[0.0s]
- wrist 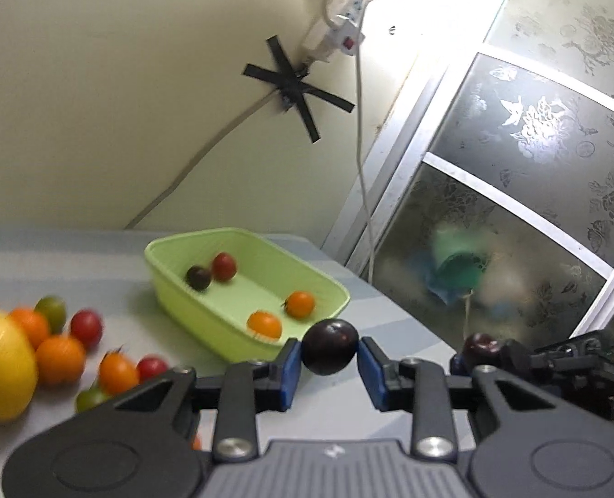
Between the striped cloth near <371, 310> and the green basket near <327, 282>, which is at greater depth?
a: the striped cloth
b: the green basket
a
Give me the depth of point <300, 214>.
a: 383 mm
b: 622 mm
b
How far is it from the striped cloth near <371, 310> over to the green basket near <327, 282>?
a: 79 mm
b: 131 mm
b
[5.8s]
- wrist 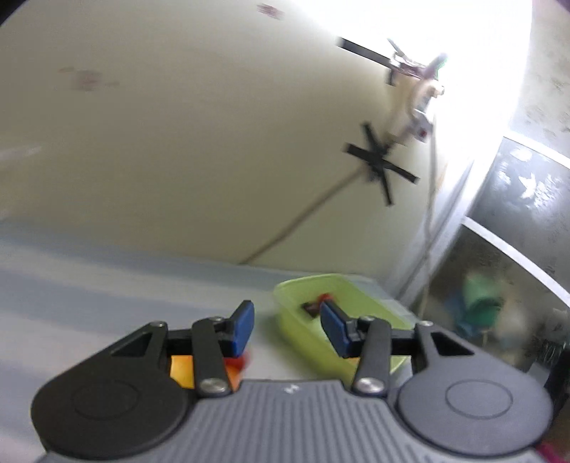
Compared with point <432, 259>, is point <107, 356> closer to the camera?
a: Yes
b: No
a
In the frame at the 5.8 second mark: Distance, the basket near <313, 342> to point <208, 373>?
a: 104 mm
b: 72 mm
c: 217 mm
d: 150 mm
c
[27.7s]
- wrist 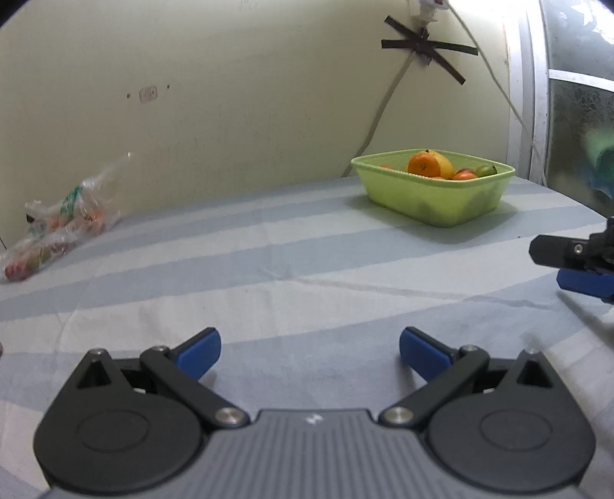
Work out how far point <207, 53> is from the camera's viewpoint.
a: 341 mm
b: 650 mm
a
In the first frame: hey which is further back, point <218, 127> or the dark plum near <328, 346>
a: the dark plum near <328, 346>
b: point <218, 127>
b
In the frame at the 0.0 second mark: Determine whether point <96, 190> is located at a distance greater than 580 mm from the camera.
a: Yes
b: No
b
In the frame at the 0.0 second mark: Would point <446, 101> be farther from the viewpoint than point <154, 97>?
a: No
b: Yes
b
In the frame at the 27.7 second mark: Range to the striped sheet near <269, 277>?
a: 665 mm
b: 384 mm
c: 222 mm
c
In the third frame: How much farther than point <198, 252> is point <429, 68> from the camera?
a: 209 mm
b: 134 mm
b
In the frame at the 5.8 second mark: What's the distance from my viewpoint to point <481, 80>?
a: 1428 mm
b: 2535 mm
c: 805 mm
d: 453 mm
d
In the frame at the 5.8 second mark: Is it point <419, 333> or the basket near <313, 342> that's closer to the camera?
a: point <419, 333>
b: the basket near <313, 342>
a
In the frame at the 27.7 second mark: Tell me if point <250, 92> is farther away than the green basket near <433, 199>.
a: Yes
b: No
a
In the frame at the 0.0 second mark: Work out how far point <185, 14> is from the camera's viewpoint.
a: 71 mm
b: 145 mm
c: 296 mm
c
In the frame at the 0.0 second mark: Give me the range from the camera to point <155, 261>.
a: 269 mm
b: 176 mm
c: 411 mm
a
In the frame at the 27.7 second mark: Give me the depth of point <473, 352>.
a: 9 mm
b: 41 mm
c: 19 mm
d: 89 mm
d
